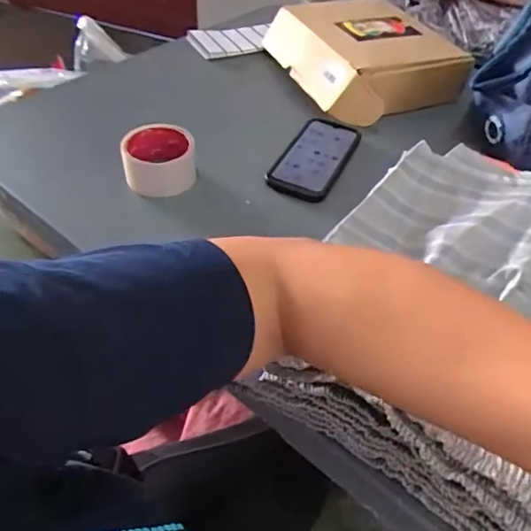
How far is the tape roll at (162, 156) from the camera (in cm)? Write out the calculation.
Edge pixels: (121, 160), (195, 160)
Actual span parallel to the image plane: about 9.3 cm
Apparent span = 195 - 121 = 74 px
Focal length: about 500 px
Distance from the camera = focal length * actual span / apparent span = 500 * 9.3 / 74 = 62.8 cm
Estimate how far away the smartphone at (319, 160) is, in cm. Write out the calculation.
Edge pixels: (336, 122), (289, 195)
Actual span parallel to the image plane: about 11.8 cm
Apparent span = sqrt((336 - 289)^2 + (195 - 122)^2) = 87 px
Distance from the camera = focal length * actual span / apparent span = 500 * 11.8 / 87 = 67.8 cm
